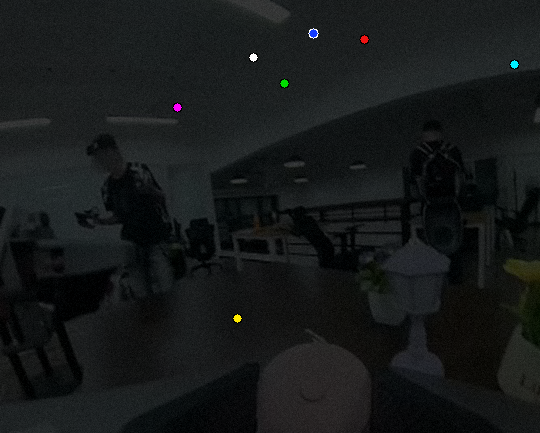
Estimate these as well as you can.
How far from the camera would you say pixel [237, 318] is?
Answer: roughly 1.9 feet
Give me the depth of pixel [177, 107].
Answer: roughly 17.3 feet
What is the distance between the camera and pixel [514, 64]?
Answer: roughly 4.4 feet
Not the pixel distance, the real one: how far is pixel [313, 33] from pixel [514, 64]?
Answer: roughly 8.5 feet
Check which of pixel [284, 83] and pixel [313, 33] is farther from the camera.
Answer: pixel [284, 83]
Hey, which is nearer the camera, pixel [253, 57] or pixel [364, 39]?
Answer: pixel [364, 39]
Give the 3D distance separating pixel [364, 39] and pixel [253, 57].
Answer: roughly 6.1 feet
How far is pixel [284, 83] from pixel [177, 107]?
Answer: roughly 9.1 feet
